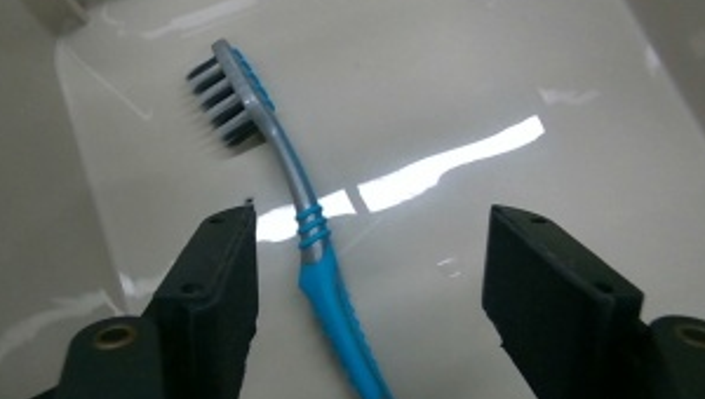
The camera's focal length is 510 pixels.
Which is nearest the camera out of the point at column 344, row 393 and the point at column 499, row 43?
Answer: the point at column 344, row 393
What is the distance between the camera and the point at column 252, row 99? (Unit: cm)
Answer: ~14.1 centimeters
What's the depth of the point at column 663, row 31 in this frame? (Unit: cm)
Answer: ~15.4 centimeters
